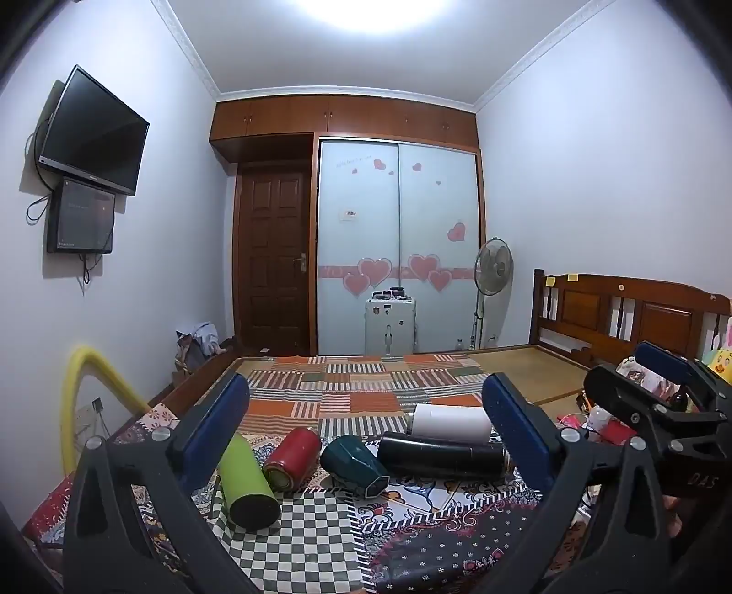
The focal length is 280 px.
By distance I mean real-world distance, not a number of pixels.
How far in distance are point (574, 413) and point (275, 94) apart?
3.072 meters

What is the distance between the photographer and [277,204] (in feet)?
9.057

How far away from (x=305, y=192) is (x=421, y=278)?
1.499 m

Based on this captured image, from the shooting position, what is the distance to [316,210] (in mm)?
2265

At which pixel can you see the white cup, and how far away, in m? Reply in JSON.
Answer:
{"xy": [451, 423], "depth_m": 0.404}

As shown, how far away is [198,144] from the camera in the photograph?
1820mm

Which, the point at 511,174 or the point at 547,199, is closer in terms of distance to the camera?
the point at 547,199

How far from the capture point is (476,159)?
2.353 m

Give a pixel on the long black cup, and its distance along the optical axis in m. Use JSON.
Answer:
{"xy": [439, 455], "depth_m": 0.345}

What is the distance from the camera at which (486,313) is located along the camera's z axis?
2.431m

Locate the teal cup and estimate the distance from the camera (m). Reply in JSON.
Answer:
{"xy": [355, 464], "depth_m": 0.327}

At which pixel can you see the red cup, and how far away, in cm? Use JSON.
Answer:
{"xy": [293, 459], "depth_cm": 33.7}

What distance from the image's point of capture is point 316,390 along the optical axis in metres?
1.099

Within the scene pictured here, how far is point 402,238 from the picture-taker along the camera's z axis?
7.745 feet

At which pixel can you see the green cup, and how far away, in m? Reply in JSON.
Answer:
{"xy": [247, 480], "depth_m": 0.267}

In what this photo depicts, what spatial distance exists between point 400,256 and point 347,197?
2.219 feet

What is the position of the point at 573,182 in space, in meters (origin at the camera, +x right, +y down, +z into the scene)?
(1.240, -0.669, 1.247)

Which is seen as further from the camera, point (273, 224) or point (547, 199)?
point (273, 224)

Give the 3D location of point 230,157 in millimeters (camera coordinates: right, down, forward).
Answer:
(-1444, -1454, 2495)

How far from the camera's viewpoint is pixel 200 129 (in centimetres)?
178.6

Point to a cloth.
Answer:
(311,539)

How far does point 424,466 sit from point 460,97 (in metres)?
2.919

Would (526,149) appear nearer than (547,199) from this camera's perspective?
No
